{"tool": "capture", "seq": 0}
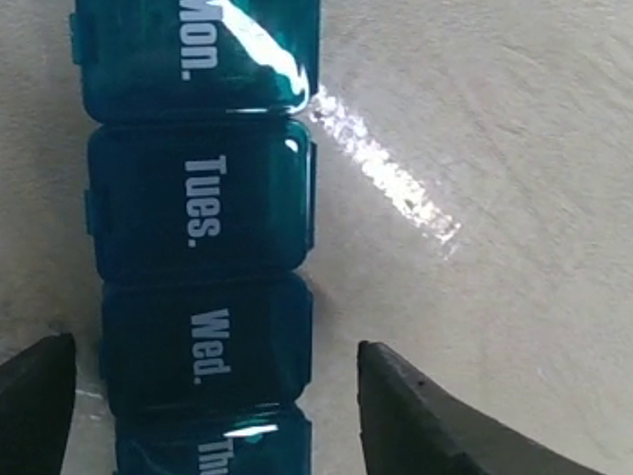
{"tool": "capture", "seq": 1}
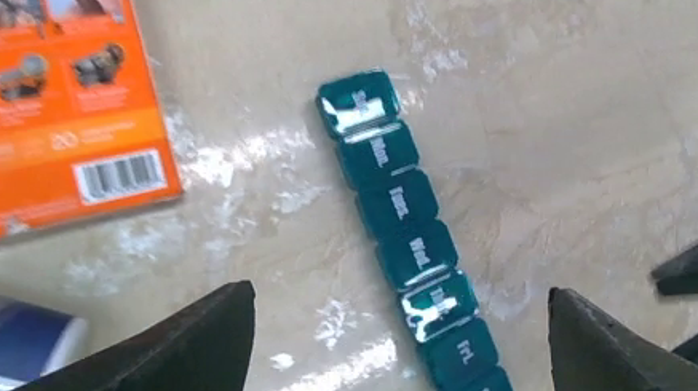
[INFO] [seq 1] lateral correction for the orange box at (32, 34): left by 16.7 cm
